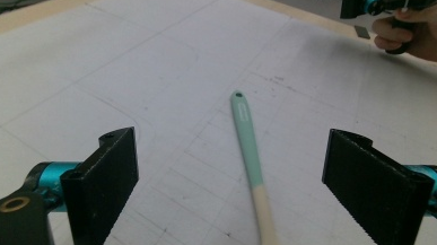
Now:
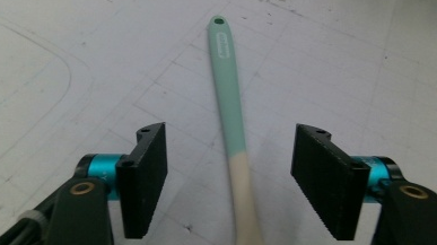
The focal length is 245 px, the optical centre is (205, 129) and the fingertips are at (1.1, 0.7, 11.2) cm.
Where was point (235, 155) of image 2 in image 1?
[256, 187]
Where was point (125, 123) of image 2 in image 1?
[180, 164]
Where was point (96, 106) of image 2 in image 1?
[159, 152]
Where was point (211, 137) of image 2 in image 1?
[239, 174]
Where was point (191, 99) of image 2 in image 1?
[223, 149]
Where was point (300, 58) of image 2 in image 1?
[297, 121]
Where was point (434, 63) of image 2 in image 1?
[391, 126]
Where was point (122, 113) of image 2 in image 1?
[177, 157]
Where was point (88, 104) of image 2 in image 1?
[154, 150]
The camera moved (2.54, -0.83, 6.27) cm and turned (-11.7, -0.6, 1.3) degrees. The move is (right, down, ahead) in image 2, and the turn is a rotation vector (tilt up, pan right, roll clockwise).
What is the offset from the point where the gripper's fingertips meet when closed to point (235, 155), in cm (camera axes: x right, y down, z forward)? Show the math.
Same point in image 1: (256, 187)
Lens distortion: small
With the camera's turn undone = (256, 187) rotated by (11.7, 0.6, -1.3) degrees = (258, 135)
Shift in x = 258 − 235 = 23 px
Pixels from centre = 258 − 205 = 53 px
Depth = (focal length × move right − pixels from centre × move ahead) / shift = (245 × 2.54 − 53 × 6.27) / 23 = (622.3 − 332.31) / 23 = 289.99 / 23 = 12.6 cm
Right of the camera = (x − centre x) × depth / focal length = (235 − 205) × 12.6 / 245 = 1.5 cm
Down from the camera = (y − centre y) × depth / focal length = (155 − 129) × 12.6 / 245 = 1.3 cm
From the fingertips = (right, down, depth) − fingertips = (1.5, 1.3, 12.6) − (1.1, 0.7, 11.2) = (0.4, 0.6, 1.4) cm
Would the fingertips close on that exact spot? maybe
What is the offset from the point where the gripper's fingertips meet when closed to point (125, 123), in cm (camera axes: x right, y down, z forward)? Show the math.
Same point in image 1: (180, 164)
Lens distortion: small
With the camera's turn undone = (180, 164) rotated by (11.7, 0.6, -1.3) degrees = (183, 114)
Shift in x = 183 − 125 = 58 px
Pixels from centre = 183 − 205 = -22 px
Depth = (focal length × move right − pixels from centre × move ahead) / shift = (245 × 2.54 − (-22) × 6.27) / 58 = (622.3 − (-137.94)) / 58 = 760.24 / 58 = 13.1 cm
Right of the camera = (x − centre x) × depth / focal length = (125 − 205) × 13.1 / 245 = -4.3 cm
Down from the camera = (y − centre y) × depth / focal length = (123 − 129) × 13.1 / 245 = -0.3 cm
From the fingertips = (right, down, depth) − fingertips = (-4.3, -0.3, 13.1) − (1.1, 0.7, 11.2) = (-5.4, -1.0, 1.9) cm
Would the fingertips close on that exact spot? no
